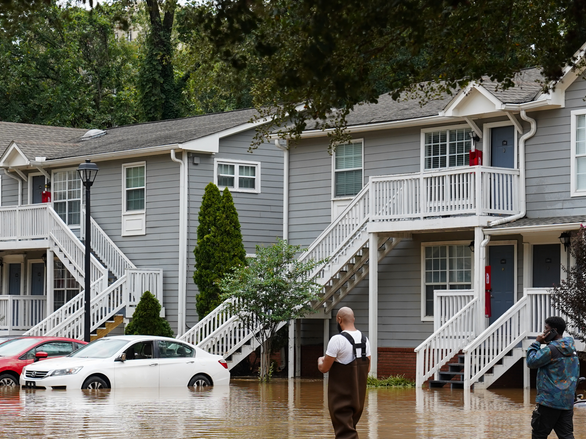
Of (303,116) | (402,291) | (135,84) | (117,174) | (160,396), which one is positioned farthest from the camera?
(135,84)

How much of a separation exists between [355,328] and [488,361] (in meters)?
13.4

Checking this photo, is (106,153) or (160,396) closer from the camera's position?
(160,396)

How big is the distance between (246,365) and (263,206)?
558 cm

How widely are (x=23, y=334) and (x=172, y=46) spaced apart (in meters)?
23.3

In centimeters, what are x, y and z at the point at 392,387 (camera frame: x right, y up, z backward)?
(233, -395, -2980)

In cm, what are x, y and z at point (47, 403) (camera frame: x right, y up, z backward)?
(-452, -339, -2323)

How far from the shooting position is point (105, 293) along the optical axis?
119 feet

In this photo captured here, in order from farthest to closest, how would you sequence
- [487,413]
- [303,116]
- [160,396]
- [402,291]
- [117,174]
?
[117,174], [402,291], [160,396], [487,413], [303,116]

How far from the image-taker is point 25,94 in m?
58.7

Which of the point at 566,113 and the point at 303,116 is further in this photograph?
the point at 566,113

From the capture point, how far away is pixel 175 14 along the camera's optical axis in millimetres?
52022

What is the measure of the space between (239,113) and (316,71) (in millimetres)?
31972

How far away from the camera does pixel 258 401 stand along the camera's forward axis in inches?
968

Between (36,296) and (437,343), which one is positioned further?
(36,296)

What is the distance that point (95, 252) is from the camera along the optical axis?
38.9 metres

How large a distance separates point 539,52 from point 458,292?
17.8 m

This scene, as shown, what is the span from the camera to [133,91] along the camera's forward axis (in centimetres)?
6170

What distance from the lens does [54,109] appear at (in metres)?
58.9

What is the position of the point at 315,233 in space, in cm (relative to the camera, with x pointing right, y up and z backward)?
(65, -40, -3596)

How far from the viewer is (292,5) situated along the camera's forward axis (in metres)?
10.5

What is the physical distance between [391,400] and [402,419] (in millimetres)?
4777

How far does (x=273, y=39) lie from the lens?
1138 cm
